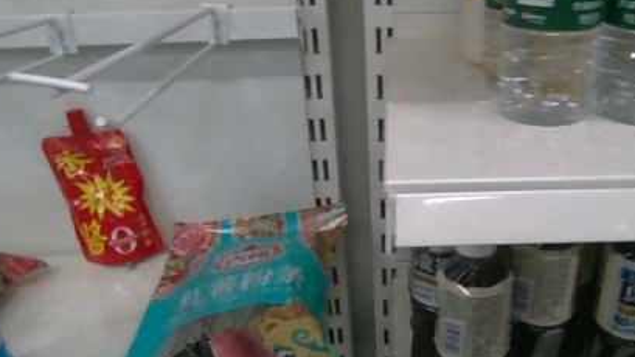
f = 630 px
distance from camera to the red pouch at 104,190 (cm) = 69
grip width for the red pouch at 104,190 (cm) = 9
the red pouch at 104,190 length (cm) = 18
